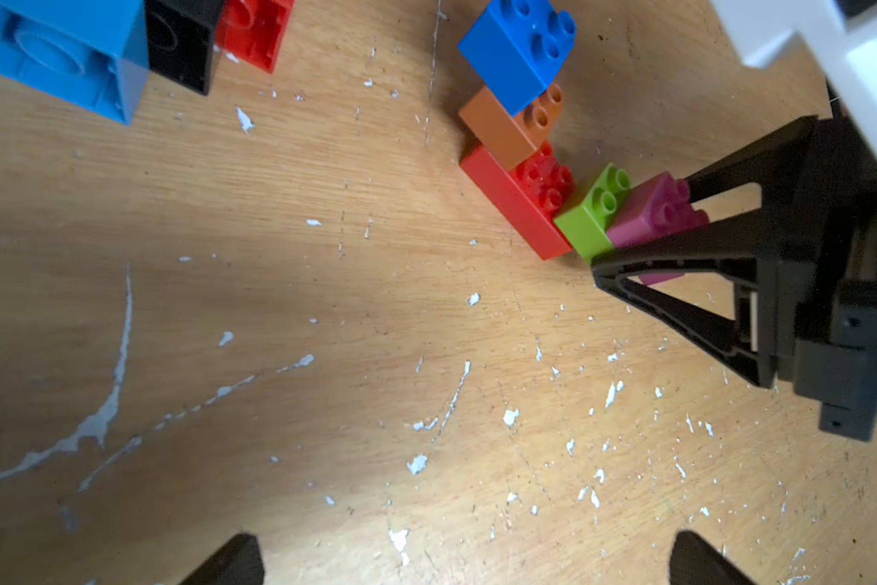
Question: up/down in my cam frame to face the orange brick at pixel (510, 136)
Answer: Up.

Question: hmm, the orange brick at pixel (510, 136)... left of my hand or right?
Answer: Right.

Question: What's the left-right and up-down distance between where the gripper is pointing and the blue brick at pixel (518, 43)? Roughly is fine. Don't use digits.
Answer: Two centimetres right and ten centimetres up.

